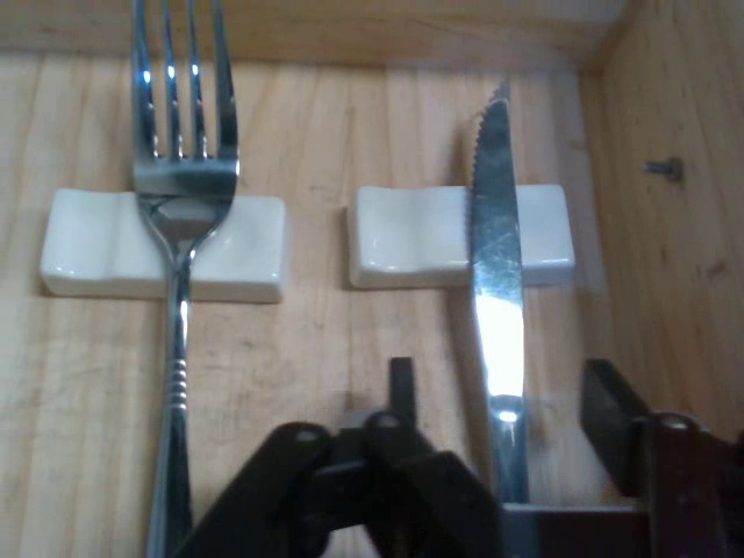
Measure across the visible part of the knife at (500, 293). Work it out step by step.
Actual size ~ 1.6 cm
Edges: (471, 294), (521, 293)
Apparent size = sqrt((521 - 471)**2 + (294 - 293)**2) = 50 px
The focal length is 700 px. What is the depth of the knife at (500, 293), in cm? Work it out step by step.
Distance from the camera = focal length * actual size / apparent size = 700 * 1.6 / 50 = 22.4 cm
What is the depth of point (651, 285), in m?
0.23
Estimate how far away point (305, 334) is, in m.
0.24
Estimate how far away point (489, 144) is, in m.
0.25
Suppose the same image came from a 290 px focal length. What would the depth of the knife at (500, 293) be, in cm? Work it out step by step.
Distance from the camera = focal length * actual size / apparent size = 290 * 1.6 / 50 = 9.3 cm
